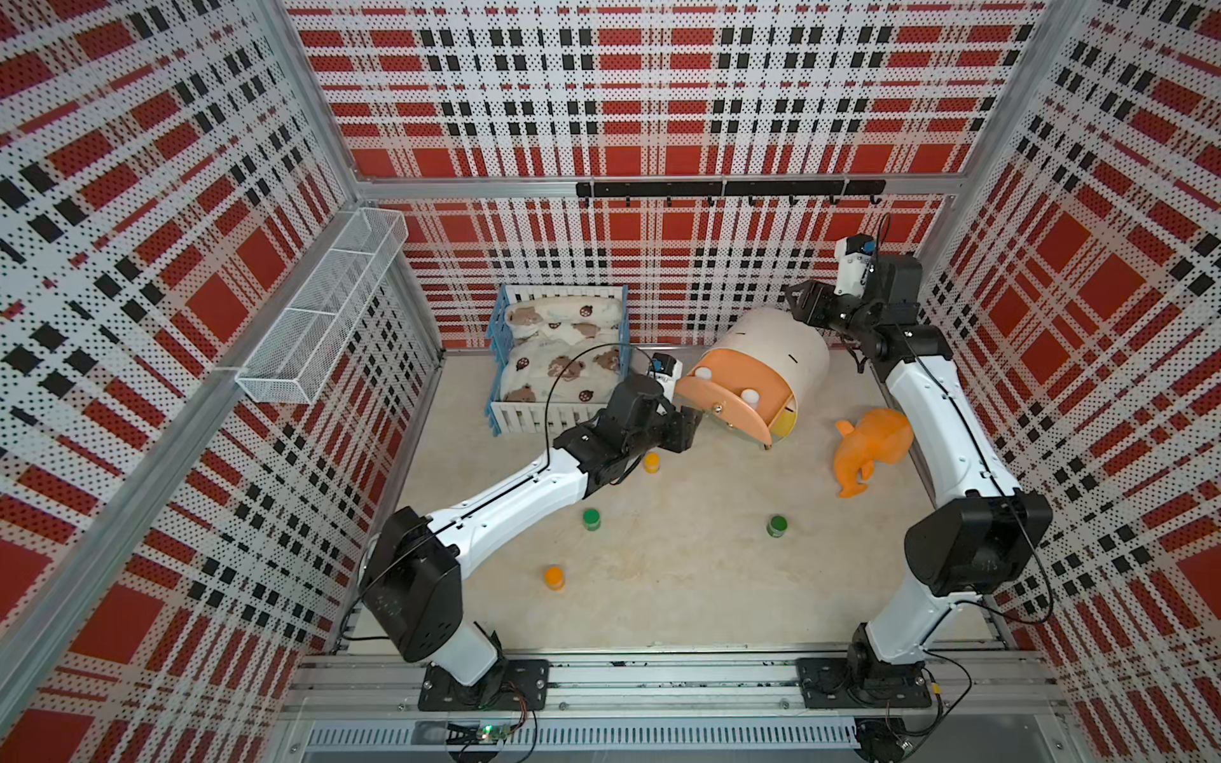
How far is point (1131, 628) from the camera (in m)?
0.633
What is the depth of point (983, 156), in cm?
85.9
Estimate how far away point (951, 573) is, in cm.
48.5
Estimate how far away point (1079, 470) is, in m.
0.703
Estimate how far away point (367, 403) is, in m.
0.978
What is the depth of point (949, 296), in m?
0.997
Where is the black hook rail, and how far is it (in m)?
(586, 191), 0.898 m
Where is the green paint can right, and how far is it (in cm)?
(778, 527), 89.7 cm
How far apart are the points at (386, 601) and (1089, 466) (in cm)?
94.9
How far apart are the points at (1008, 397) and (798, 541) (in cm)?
45.6
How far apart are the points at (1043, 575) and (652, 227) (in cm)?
95.7
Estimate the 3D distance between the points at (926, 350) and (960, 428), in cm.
11.0
